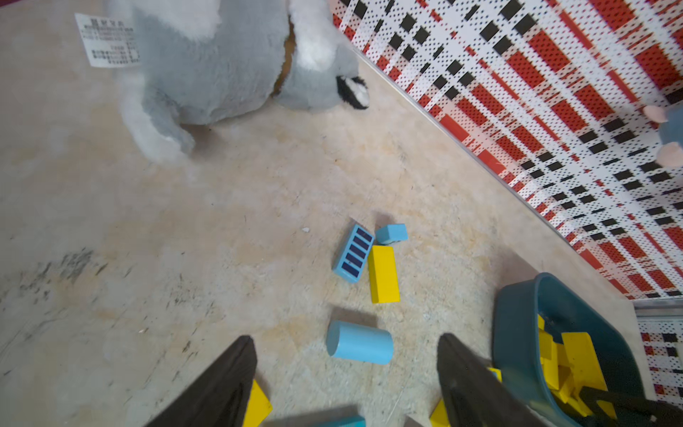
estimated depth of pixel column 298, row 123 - 0.311 metres
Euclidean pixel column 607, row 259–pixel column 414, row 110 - 0.600 metres
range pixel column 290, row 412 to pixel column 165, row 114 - 0.243 metres
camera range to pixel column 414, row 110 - 0.444 metres
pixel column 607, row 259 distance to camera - 0.583 metres
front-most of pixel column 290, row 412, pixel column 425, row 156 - pixel column 290, row 412
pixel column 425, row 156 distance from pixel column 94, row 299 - 0.424 metres
